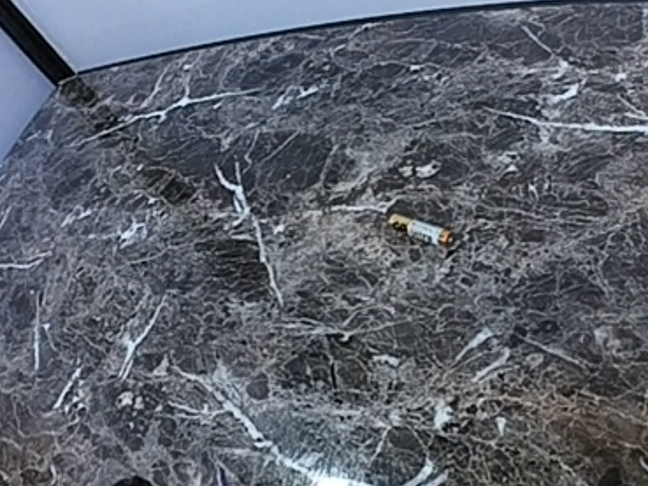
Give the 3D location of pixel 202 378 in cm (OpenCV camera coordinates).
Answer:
(-7.8, 8.6, 37.3)

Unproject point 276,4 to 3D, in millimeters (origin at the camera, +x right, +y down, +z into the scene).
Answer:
(-51, -242, 580)

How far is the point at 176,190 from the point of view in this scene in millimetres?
506

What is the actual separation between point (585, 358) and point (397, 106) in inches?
9.46

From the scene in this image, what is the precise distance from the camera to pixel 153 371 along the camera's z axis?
1.305ft

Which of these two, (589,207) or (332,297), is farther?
(332,297)

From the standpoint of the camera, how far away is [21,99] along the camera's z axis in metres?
0.826

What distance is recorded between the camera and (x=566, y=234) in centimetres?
30.9

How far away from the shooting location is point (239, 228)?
43.6 cm

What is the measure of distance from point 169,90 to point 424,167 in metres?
0.351

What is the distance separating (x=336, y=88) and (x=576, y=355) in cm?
30.0

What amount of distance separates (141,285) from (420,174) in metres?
0.230

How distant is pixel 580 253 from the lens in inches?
11.77

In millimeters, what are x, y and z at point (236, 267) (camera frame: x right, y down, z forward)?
(-61, 17, 416)

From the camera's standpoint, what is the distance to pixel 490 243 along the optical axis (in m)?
0.331

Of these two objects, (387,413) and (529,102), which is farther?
(529,102)

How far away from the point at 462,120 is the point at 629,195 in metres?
0.132

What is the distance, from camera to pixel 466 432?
27.6cm

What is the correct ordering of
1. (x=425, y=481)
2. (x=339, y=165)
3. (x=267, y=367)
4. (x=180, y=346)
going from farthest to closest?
1. (x=339, y=165)
2. (x=180, y=346)
3. (x=267, y=367)
4. (x=425, y=481)

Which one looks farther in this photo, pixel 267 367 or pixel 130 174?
pixel 130 174

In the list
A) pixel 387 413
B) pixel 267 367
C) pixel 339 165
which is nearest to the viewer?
pixel 387 413

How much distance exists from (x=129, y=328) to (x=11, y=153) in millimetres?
478

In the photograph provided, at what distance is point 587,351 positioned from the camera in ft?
0.880
